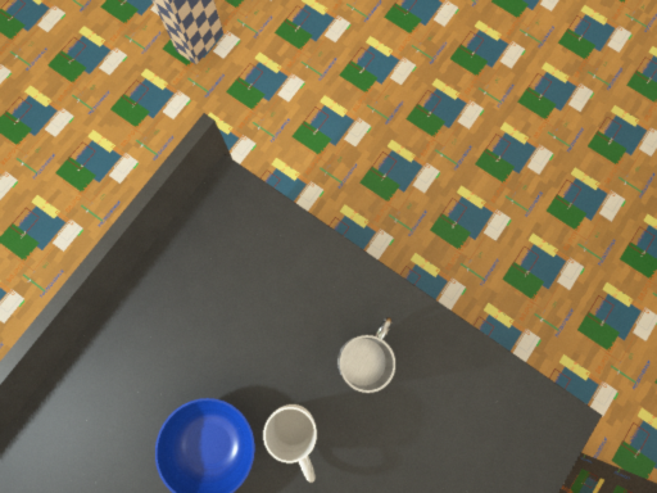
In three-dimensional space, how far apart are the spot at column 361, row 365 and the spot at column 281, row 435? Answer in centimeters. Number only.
15.8

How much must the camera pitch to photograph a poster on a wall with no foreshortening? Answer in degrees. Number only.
79

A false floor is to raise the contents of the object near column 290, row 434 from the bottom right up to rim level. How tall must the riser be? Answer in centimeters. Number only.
8.1

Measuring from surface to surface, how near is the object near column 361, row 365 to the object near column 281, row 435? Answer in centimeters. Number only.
6.7

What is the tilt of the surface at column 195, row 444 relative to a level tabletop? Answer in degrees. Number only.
3

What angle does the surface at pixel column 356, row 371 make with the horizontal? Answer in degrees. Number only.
0

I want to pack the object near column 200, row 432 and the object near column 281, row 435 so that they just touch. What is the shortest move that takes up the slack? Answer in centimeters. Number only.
1.9

